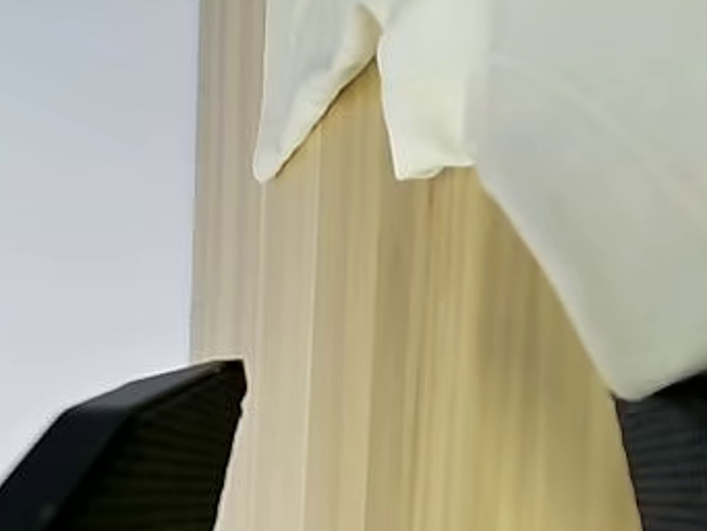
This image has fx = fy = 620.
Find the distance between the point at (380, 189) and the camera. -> Roughly 19.7cm
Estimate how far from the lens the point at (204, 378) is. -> Roughly 9.0cm
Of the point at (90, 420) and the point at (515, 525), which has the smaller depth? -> The point at (90, 420)
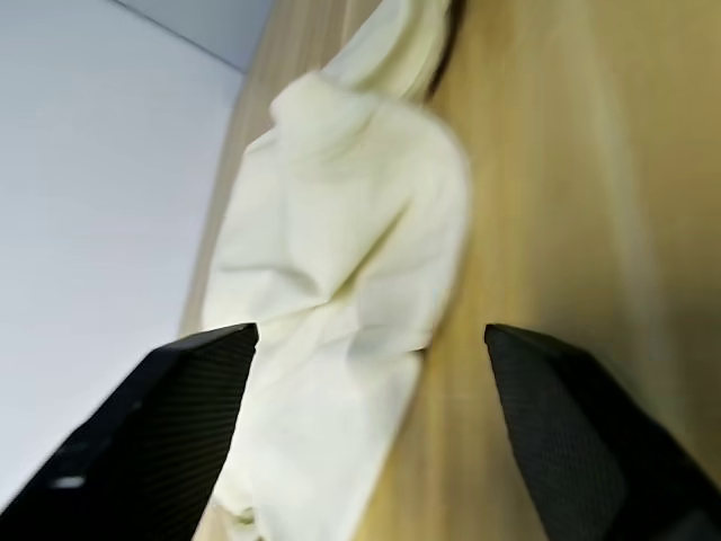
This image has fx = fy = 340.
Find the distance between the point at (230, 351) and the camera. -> Roughly 8.4cm
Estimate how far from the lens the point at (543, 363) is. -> Roughly 6.8cm
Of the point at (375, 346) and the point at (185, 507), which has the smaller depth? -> The point at (185, 507)
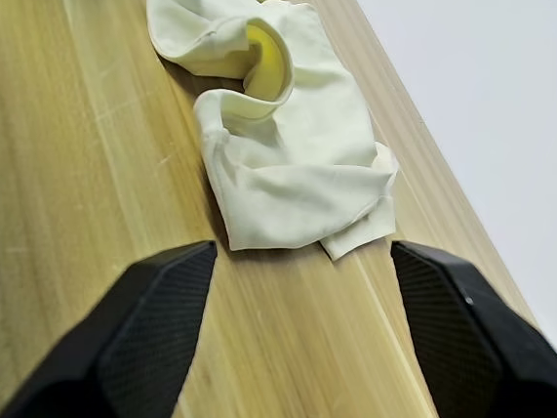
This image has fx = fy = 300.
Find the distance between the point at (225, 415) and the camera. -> Roughly 14.9cm
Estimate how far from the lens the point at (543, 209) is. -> Roughly 50.5cm
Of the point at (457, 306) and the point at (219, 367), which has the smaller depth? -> The point at (457, 306)
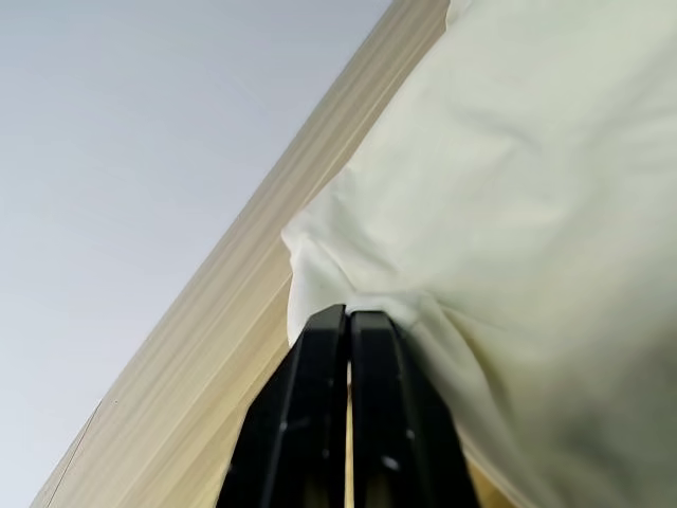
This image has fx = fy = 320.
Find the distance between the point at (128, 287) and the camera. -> Roughly 54.7cm
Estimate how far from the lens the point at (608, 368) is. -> Roughly 10.6cm
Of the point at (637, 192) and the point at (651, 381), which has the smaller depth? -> The point at (651, 381)
